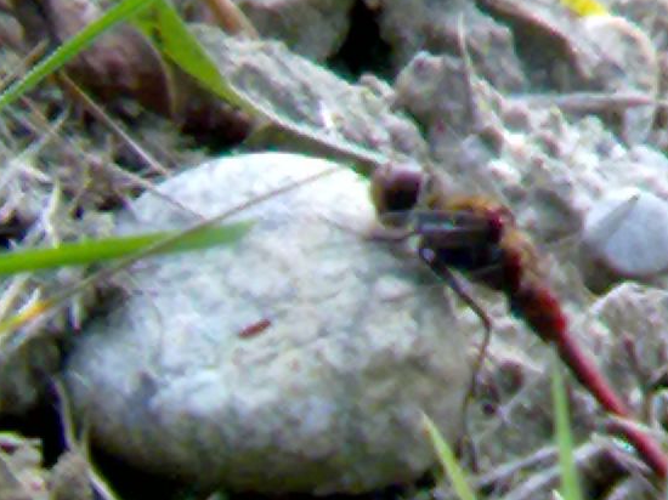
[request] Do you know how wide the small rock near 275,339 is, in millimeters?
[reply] 28 mm.
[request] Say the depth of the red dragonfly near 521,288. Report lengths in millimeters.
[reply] 235 mm.
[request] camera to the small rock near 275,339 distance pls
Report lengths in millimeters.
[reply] 230 mm.
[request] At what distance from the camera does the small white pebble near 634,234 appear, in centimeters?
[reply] 25.7 cm.
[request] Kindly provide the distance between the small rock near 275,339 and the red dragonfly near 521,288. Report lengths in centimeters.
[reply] 1.9 cm.
